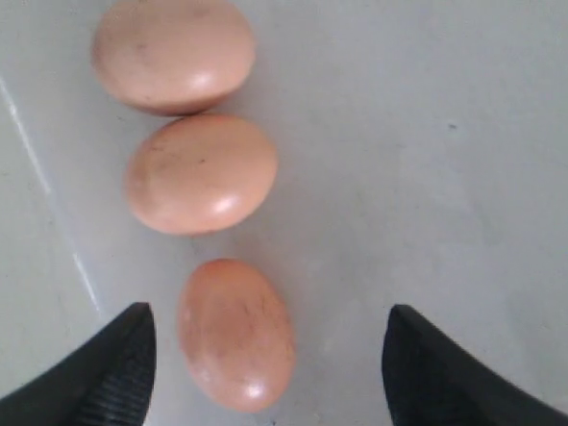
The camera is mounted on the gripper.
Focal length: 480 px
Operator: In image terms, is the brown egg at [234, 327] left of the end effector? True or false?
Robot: True.
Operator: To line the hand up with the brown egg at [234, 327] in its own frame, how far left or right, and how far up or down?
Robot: 1.1 centimeters to the left and 2.1 centimeters down.
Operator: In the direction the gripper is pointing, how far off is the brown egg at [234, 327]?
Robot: 4.0 centimeters.
